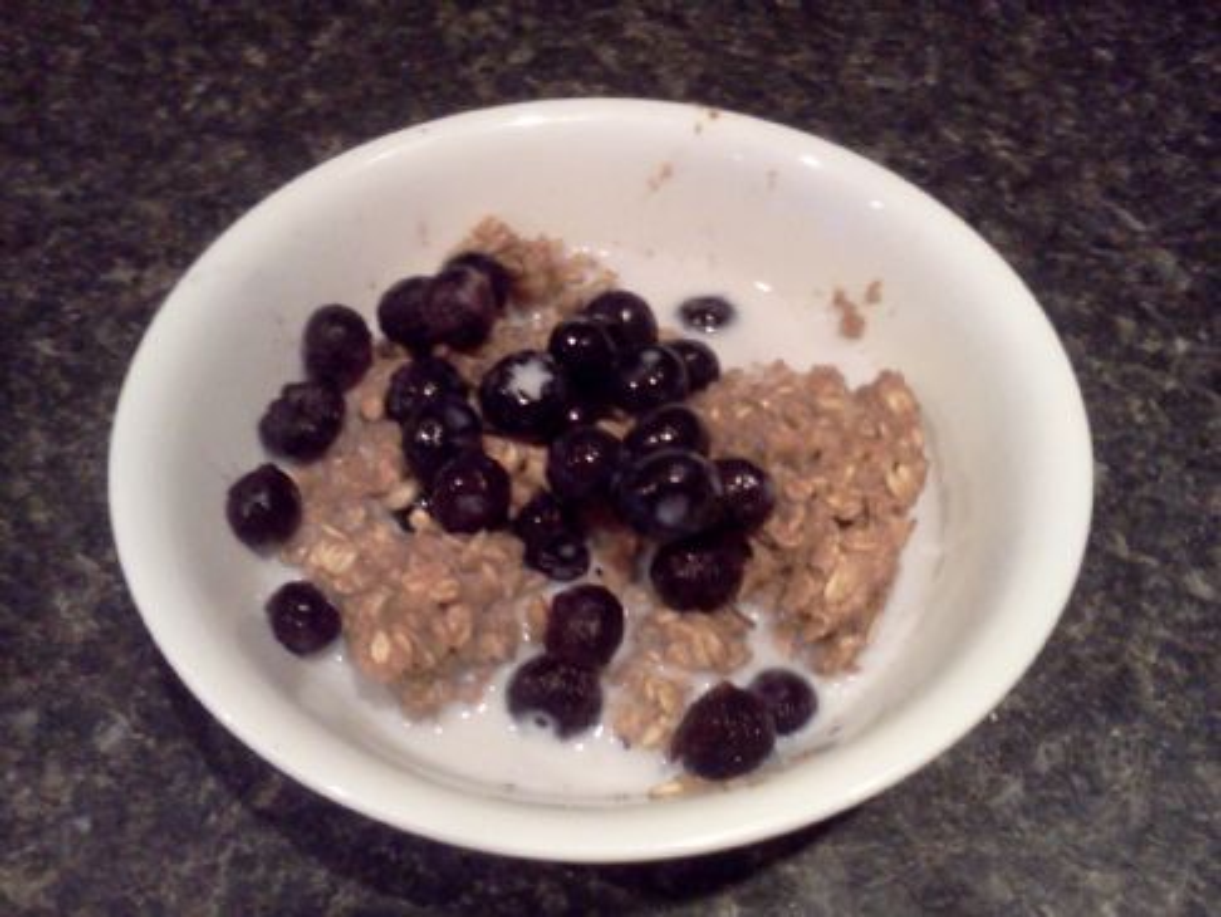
the bowl rim broader than 300 millimetres
Answer yes or no.
Answer:
no
how wide the blueberry seen at <724, 734> is, in mm? Use a full sentence.
Answer:
To grasp the blueberry seen at <724, 734>, the gripper must open about 15 millimetres.
